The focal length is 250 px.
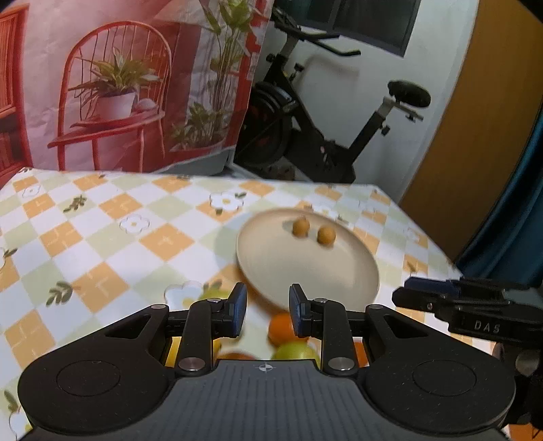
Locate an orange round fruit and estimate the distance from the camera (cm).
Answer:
(282, 327), 22.6 cm

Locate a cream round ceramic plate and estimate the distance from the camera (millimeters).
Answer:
(272, 261), 324 millimeters

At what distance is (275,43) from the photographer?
1.093 meters

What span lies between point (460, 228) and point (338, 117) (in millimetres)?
920

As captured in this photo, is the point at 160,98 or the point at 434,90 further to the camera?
the point at 434,90

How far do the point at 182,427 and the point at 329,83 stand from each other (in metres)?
1.544

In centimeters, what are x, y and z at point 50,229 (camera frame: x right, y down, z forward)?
(-30.6, 0.0, 26.4)

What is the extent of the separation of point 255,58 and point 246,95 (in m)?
0.199

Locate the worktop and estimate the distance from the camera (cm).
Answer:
[102, 237], 28.4 cm

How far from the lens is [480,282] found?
184mm

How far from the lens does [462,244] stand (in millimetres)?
716

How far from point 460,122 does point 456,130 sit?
29 mm

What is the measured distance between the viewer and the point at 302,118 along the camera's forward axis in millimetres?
1174

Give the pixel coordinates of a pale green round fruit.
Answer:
[214, 293]

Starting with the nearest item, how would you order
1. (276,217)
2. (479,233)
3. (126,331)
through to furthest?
(126,331) < (276,217) < (479,233)

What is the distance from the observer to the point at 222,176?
1.392 m

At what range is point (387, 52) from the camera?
994mm

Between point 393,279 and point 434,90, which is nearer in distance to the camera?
point 393,279

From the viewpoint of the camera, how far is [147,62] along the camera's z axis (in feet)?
2.067

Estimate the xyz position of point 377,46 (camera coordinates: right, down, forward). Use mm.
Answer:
(610, -999, 1027)

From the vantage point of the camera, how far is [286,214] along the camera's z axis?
1.259ft
